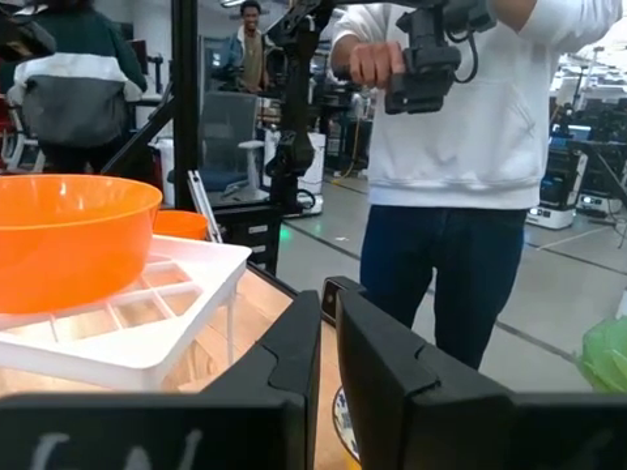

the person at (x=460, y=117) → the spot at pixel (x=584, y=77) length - 441.9cm
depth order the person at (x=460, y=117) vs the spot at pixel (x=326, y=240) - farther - the spot at pixel (x=326, y=240)
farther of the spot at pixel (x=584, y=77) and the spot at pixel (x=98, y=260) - the spot at pixel (x=584, y=77)
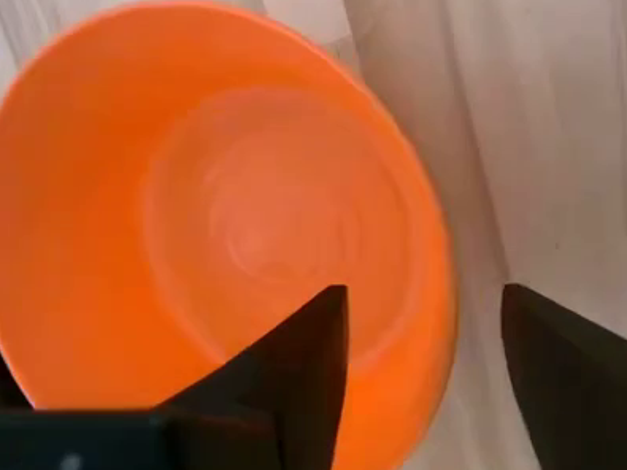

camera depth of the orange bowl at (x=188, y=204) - 15.7cm
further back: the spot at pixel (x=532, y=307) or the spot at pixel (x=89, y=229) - the spot at pixel (x=89, y=229)
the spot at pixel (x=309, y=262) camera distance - 14.8cm
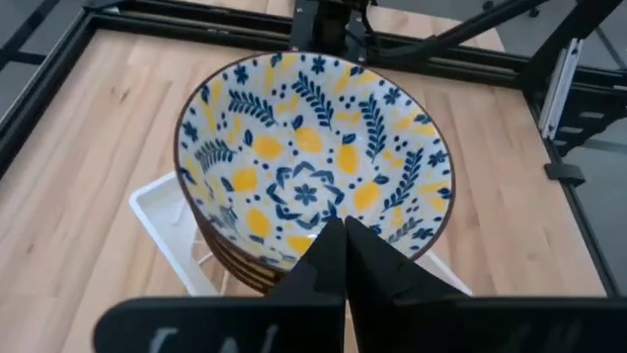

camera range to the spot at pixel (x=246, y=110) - 16.5cm
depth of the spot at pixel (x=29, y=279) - 30.5cm
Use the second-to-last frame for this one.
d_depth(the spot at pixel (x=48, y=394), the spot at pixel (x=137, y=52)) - 2.2cm
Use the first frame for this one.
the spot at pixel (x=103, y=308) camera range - 20.6cm
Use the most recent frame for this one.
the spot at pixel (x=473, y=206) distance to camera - 42.6cm
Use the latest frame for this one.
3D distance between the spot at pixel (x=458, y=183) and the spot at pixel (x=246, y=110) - 36.6cm
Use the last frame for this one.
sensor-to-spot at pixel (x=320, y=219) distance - 17.4cm
